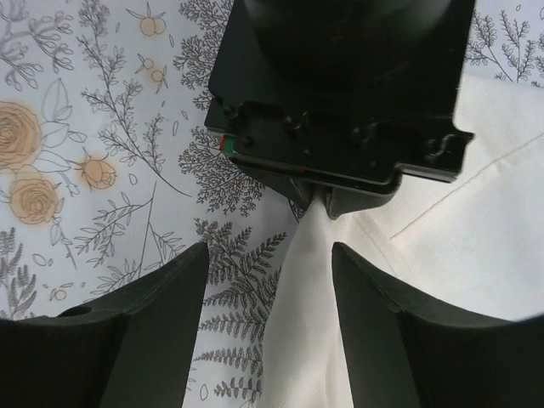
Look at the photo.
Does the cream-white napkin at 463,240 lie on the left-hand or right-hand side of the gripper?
right
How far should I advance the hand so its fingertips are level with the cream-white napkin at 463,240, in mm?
38
